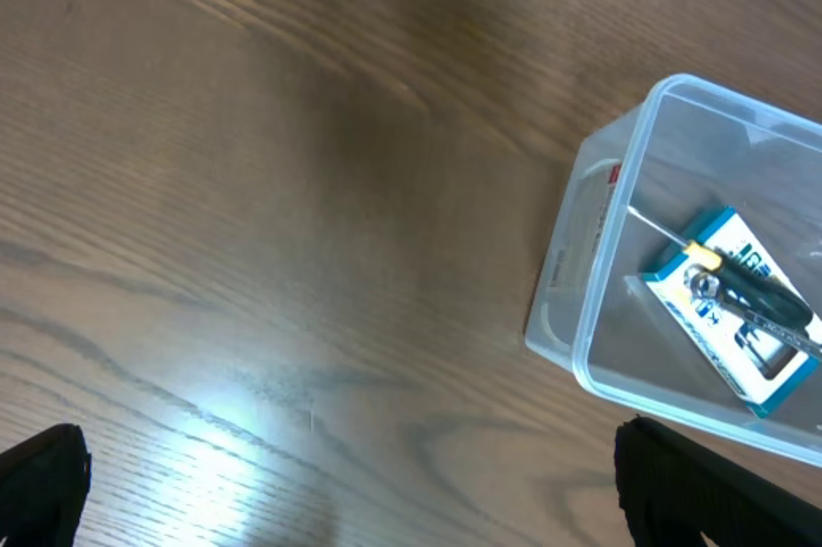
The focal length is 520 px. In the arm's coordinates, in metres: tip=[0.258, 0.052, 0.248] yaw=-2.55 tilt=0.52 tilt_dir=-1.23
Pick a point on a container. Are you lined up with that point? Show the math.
Container: at (705, 149)
Where the gripper would land: (314, 327)
Error right in the image ≈ 0.283 m
Error up in the image ≈ 0.131 m
Image right, in the arm's axes = (cos(yaw), sin(yaw)) = (cos(-2.55), sin(-2.55)) = (-0.830, -0.558)
Image up, in the arm's axes = (-sin(yaw), cos(yaw)) = (0.558, -0.830)
Move = error right × image right + error up × image up = 0.283 × (-0.830, -0.558) + 0.131 × (0.558, -0.830) = (-0.162, -0.267) m
Target = tip + move = (0.258, 0.052) + (-0.162, -0.267) = (0.096, -0.215) m
Length of the move = √((-0.162)² + (-0.267)²) = 0.312 m
Lined up (within 0.02 m)? 0.312 ≥ 0.02, so no
